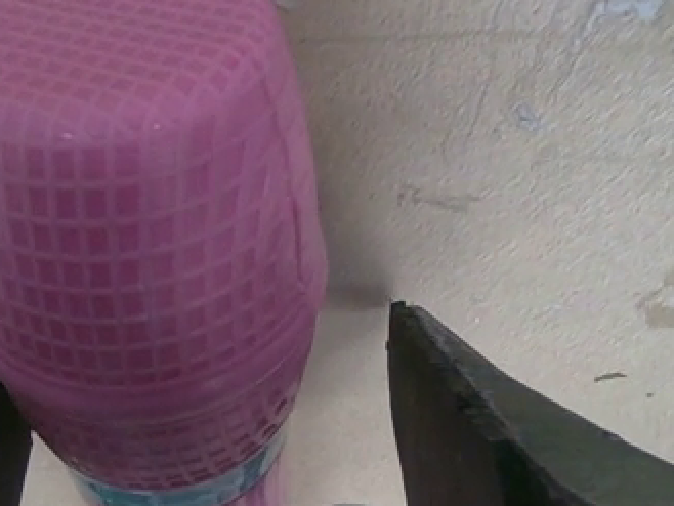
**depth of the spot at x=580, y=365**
Looks like 18.2 cm.

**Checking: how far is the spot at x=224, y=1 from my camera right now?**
Somewhere near 9.5 cm.

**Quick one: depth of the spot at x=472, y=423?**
I'd estimate 9.5 cm.

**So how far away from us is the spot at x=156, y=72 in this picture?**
The depth is 8.8 cm.

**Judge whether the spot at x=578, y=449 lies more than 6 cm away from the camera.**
yes

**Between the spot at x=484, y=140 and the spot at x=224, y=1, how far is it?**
About 5.6 cm, straight-line.

